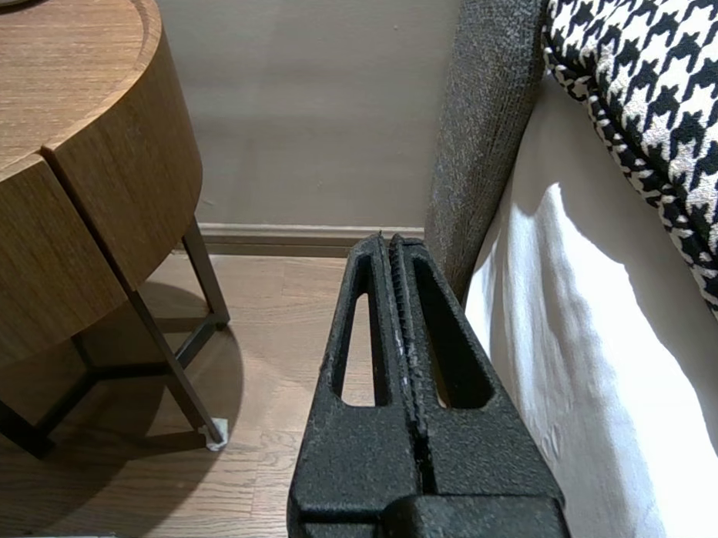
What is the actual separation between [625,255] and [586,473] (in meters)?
0.131

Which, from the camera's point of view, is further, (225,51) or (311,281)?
(311,281)

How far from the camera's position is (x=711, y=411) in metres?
0.232

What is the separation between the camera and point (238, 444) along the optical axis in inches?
35.85

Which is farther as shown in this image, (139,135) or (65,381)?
(65,381)

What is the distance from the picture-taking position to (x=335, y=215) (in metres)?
1.044

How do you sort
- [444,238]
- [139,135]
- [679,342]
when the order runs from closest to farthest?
1. [679,342]
2. [139,135]
3. [444,238]

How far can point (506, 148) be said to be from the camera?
45.8cm

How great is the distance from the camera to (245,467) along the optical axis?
0.880 m

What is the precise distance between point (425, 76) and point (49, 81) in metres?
0.561

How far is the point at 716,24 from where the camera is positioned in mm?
232

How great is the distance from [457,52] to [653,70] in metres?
0.346

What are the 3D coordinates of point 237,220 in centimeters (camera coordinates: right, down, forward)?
(-26.3, -10.4, 105.4)

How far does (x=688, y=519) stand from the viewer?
0.230 m

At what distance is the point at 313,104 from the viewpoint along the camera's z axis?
0.818 m

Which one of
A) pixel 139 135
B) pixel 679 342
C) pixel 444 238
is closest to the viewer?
pixel 679 342

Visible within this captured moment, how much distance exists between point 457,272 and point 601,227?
0.385 meters

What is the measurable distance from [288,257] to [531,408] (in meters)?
0.865

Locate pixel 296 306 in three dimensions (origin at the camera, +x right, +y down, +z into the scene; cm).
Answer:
(-14.3, 8.4, 110.7)

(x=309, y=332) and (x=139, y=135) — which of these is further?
(x=309, y=332)

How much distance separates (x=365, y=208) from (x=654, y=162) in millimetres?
790

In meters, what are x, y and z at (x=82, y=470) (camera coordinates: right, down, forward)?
(-0.493, 0.359, 0.848)

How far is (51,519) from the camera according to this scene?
31.03 inches
